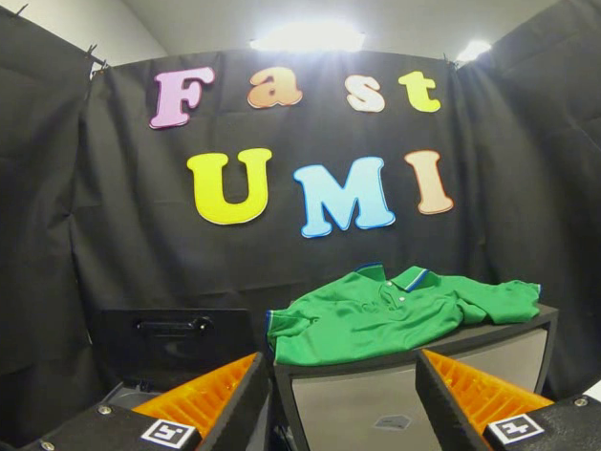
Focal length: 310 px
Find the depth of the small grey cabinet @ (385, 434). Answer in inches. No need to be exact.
Approx. 14 in.
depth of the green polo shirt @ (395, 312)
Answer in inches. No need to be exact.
Approx. 17 in.
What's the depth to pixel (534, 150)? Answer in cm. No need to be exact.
Approx. 93 cm.
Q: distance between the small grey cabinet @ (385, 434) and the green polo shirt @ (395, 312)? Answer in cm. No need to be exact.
Approx. 22 cm.
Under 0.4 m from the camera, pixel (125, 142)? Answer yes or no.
No.
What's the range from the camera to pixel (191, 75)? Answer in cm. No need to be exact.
Approx. 119 cm.
